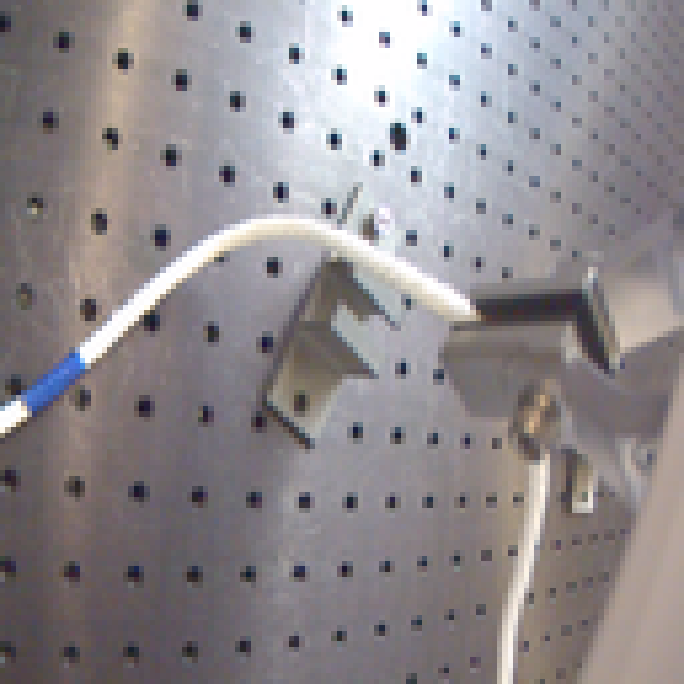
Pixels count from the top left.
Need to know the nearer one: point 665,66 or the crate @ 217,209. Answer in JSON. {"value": null}
Point to the perforated board. Answer in JSON. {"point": [162, 590]}
Is there a metal clip fixture in this image? Answer in JSON. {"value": true}
